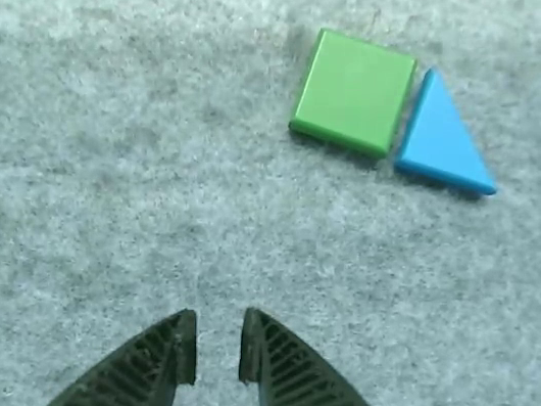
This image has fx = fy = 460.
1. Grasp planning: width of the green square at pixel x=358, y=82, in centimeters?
About 3.4cm
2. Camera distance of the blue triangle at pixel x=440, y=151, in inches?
About 6.4in
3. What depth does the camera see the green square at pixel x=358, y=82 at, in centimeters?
About 16.1cm
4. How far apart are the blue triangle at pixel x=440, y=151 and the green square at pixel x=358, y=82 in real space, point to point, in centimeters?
About 3.7cm
